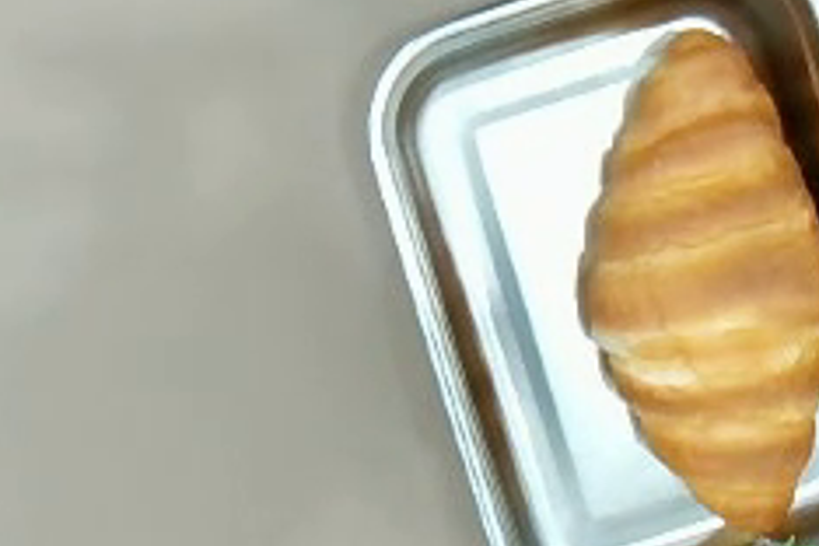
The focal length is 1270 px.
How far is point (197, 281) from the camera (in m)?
0.383
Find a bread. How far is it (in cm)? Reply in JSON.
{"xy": [705, 274], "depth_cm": 33.1}
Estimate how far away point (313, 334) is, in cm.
38.3
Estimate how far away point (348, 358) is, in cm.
38.3
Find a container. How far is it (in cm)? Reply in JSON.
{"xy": [495, 110], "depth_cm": 36.9}
